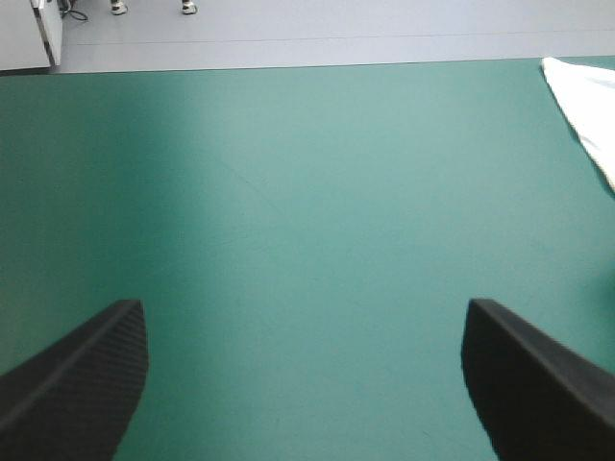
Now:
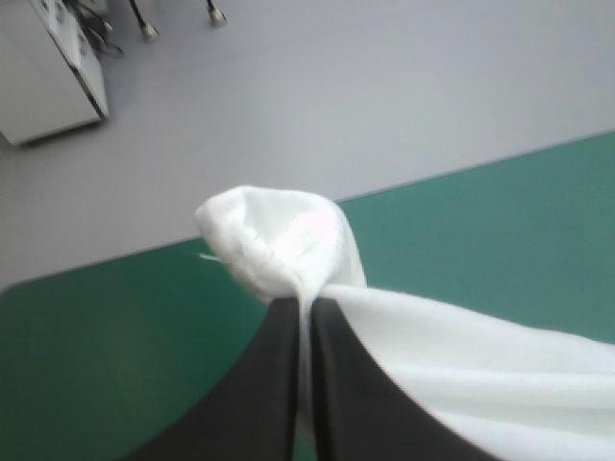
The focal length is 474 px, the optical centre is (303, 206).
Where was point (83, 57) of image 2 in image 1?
[47, 3]
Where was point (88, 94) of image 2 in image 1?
[45, 39]
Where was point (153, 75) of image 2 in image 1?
[114, 40]
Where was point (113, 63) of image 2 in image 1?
[75, 24]
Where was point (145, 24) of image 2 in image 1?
[116, 1]
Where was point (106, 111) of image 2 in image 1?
[58, 60]
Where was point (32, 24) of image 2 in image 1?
out of view
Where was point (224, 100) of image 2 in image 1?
[183, 73]
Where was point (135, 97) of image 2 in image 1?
[92, 56]
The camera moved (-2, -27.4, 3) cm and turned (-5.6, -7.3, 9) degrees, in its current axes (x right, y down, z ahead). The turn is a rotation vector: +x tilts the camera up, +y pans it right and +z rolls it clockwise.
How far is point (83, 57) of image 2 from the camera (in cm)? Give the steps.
Same point in image 1: (47, 3)
Lens distortion: small
Corrected for the turn = (47, 3) rotated by (5.6, 7.3, -9) degrees = (81, -1)
Shift in y = -1 - 57 = -58 px
Pixels from centre = -1 - 206 = -207 px
Depth = (focal length * move down - pixels from centre * move ahead) / shift = (474 * (-27.4) - (-207) * 3) / (-58) = (-12987.6 - (-621)) / (-58) = -12366.6 / (-58) = 213.2 cm
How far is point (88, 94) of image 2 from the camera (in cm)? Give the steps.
Same point in image 1: (45, 39)
Lens distortion: small
Corrected for the turn = (45, 39) rotated by (5.6, 7.3, -9) degrees = (86, 35)
Shift in y = 35 - 94 = -59 px
Pixels from centre = 35 - 206 = -171 px
Depth = (focal length * move down - pixels from centre * move ahead) / shift = (474 * (-27.4) - (-171) * 3) / (-59) = (-12987.6 - (-513)) / (-59) = -12474.6 / (-59) = 211.4 cm
